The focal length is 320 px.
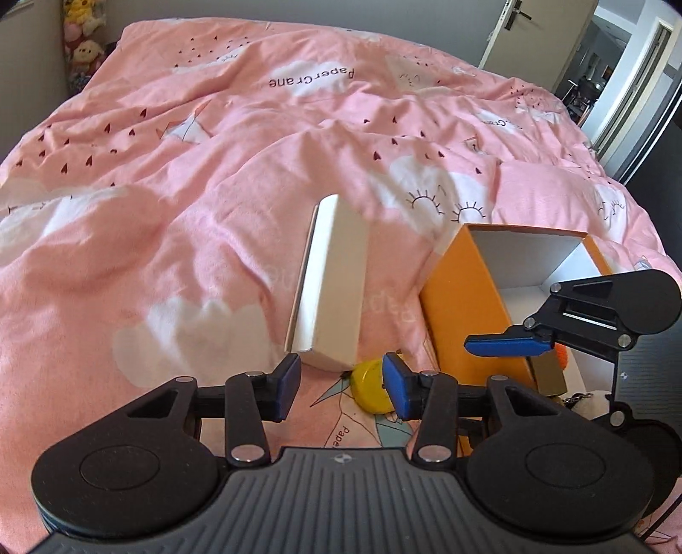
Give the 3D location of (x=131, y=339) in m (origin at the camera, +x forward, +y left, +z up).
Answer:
(0.167, 0.132, -0.034)

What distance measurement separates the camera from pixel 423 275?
0.355 m

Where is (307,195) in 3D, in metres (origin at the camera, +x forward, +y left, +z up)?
(0.314, 0.035, 0.090)

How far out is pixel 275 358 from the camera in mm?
246

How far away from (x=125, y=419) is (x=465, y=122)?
0.765m

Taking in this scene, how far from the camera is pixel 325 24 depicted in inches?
54.72

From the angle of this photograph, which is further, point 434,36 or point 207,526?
point 434,36

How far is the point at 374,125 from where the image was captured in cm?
49.8

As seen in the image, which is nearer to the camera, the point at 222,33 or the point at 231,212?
the point at 231,212

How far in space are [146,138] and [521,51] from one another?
2.310 meters

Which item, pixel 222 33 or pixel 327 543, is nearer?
pixel 327 543

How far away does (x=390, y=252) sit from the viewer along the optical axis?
0.341m

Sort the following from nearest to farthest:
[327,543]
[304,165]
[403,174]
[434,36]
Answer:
[327,543]
[304,165]
[403,174]
[434,36]

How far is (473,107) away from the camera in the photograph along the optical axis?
0.739 m

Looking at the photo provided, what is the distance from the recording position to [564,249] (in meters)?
0.335

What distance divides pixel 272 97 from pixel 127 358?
0.521m

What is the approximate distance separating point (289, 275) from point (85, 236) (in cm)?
18.2

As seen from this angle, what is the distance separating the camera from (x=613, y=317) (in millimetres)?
120

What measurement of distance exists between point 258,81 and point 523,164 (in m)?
0.530

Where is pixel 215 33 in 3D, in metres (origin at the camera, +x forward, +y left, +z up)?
(0.656, 0.366, 0.731)

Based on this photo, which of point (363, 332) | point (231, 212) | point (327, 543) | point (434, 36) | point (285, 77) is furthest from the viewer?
point (434, 36)

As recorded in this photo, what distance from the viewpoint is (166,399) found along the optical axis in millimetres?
84

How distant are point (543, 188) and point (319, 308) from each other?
0.435 m
